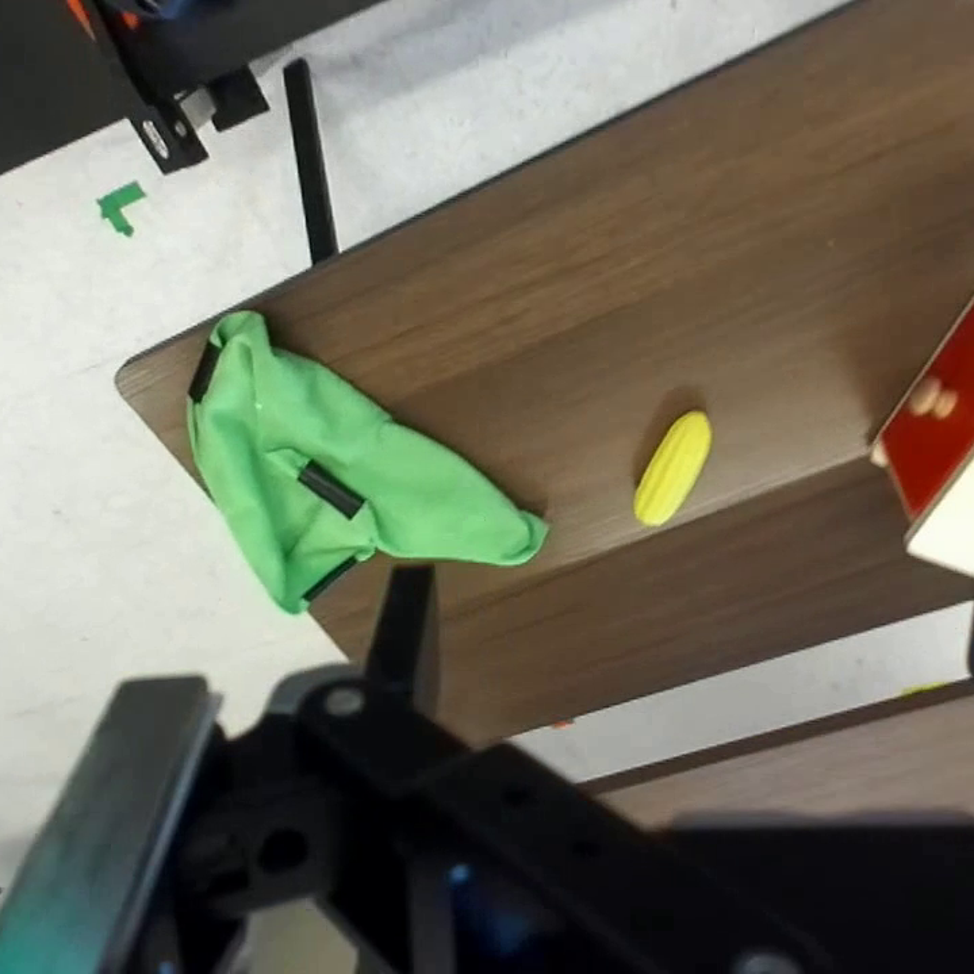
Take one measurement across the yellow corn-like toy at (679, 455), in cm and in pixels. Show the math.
True span ≈ 8.7 cm
Edge pixels: (646, 524), (702, 411)
Span in the image = sqrt((702 - 646)^2 + (524 - 411)^2) = 126 px
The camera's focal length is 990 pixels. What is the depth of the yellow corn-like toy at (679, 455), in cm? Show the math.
Distance = focal length * true span / span in the image = 990 * 8.7 / 126 = 68.4 cm
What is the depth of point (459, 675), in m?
0.810
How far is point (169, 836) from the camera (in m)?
0.092
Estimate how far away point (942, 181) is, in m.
0.548
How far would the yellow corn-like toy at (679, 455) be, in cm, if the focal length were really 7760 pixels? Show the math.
Distance = focal length * true span / span in the image = 7760 * 8.7 / 126 = 535.8 cm
